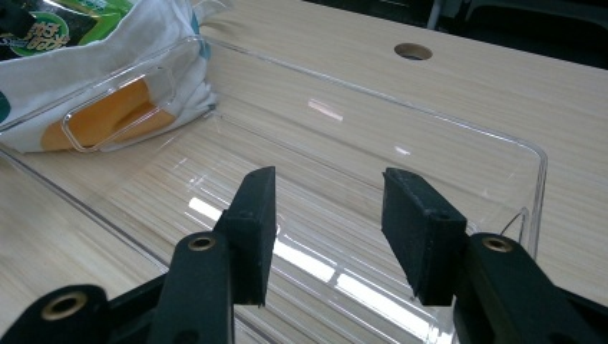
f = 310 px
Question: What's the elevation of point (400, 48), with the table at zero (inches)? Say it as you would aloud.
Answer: zero inches

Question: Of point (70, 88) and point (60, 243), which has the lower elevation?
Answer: point (60, 243)

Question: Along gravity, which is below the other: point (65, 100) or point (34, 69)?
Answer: point (65, 100)

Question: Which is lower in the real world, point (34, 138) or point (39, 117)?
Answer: point (34, 138)

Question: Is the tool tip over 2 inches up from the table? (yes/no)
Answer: yes

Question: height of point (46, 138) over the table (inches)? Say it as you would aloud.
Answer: one inch

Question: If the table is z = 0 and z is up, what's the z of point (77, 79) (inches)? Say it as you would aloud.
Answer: three inches

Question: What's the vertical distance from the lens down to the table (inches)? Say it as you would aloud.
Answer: seven inches

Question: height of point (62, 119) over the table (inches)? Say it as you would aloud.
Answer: two inches

